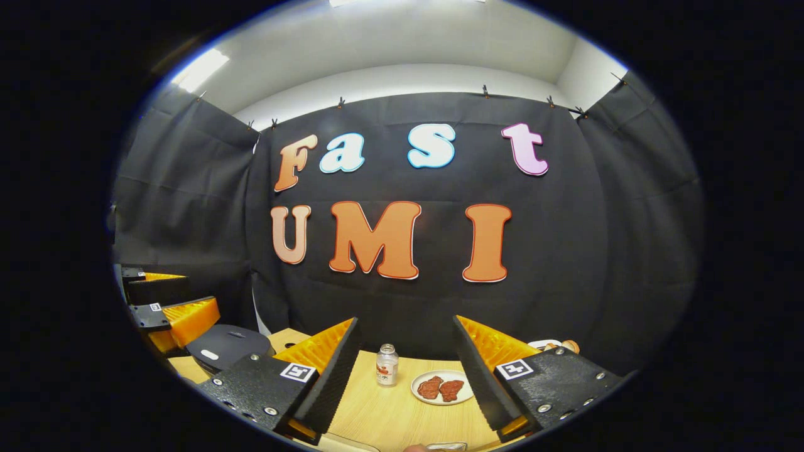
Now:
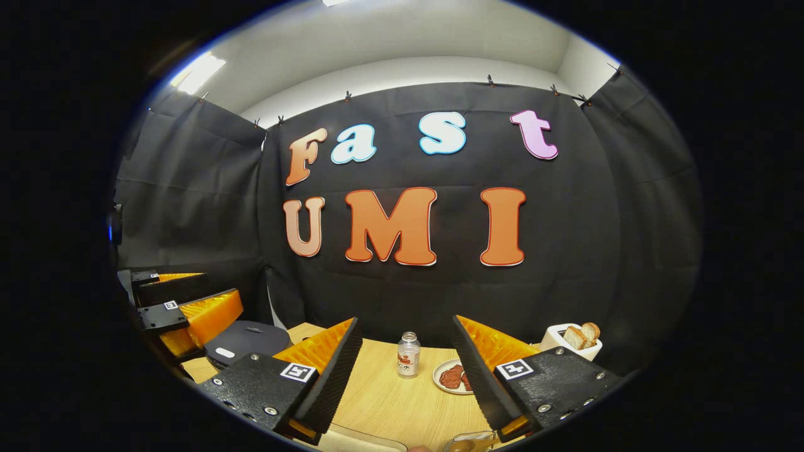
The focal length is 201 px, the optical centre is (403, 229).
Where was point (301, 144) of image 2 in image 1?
[291, 149]
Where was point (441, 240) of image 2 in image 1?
[424, 254]
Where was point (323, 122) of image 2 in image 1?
[315, 128]
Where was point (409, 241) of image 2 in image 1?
[392, 254]
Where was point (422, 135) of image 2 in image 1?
[411, 148]
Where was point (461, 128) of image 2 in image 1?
[450, 141]
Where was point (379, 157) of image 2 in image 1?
[366, 168]
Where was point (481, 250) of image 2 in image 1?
[463, 266]
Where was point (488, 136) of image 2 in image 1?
[478, 150]
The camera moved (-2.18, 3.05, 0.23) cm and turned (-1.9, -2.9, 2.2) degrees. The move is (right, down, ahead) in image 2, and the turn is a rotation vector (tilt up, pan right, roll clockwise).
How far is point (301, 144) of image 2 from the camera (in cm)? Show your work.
In image 1: (291, 149)
Lens distortion: too large to triangulate
Estimated depth ≈ 88.1 cm
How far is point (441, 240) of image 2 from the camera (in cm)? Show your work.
In image 1: (424, 254)
Lens distortion: small
Without the rotation = (424, 254) rotated by (1.9, 2.9, -2.2) degrees = (435, 246)
Parallax in x = 435 - 441 = -6 px, too small to triangulate
Estimated depth ≈ 68.4 cm
